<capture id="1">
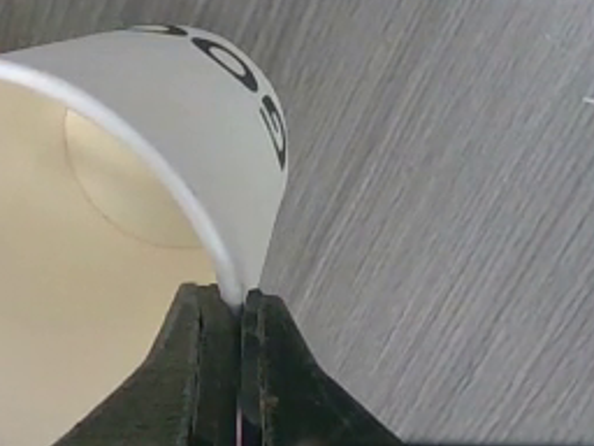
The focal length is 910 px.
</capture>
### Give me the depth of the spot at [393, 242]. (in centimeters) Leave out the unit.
31.0

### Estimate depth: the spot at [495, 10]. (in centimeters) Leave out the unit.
28.5

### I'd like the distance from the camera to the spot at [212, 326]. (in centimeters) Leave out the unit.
12.3

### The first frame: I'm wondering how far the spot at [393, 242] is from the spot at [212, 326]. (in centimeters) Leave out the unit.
19.2

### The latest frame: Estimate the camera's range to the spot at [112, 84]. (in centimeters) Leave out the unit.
14.5

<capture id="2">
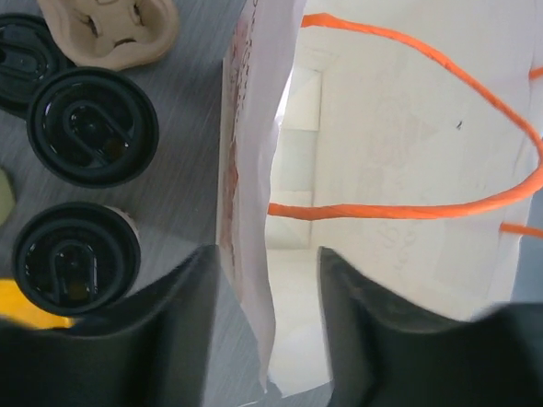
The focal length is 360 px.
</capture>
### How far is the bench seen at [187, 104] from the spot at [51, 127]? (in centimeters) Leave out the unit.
15.7

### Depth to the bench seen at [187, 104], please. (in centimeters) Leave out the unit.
38.4

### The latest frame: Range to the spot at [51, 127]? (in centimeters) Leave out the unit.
25.0

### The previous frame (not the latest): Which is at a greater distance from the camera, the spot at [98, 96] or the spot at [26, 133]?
spot at [26, 133]

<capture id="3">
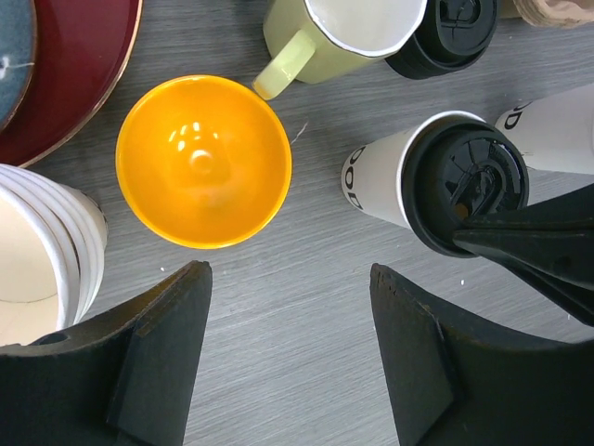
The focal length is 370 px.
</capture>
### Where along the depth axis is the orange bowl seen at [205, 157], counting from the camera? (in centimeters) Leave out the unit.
26.7

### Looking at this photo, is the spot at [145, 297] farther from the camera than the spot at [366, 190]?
no

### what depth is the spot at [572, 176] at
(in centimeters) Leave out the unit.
43.0

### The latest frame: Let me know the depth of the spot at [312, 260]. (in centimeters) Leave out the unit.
33.3

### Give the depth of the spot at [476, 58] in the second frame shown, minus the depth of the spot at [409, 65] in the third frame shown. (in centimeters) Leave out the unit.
-11.6

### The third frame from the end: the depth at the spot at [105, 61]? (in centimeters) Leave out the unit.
15.8

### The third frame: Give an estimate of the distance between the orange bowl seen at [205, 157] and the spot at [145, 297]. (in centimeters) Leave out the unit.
18.0

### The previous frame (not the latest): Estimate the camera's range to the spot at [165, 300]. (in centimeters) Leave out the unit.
8.7

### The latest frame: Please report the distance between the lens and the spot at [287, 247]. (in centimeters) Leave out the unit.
32.3

